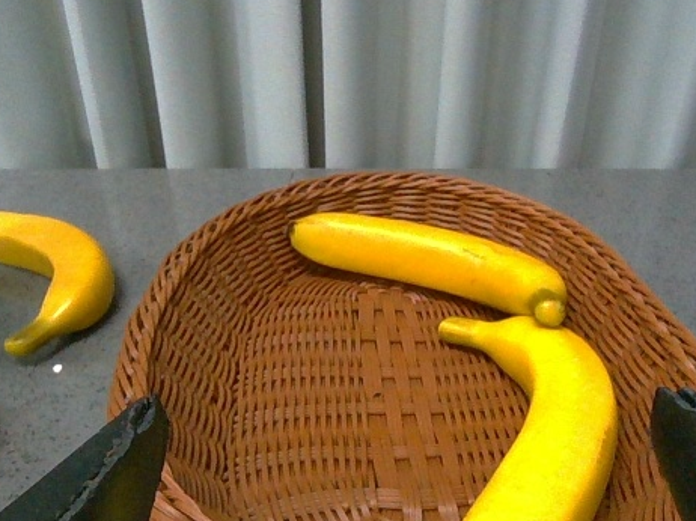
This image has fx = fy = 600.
wrist view, fingers at the basket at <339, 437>, up or down? -> down
I want to know the distance between the gripper fingertips and the banana at <38, 243>. -> 392 millimeters
Suppose you drive the end effector forward by 70 millimeters. Would you still come up short of the basket? -> yes
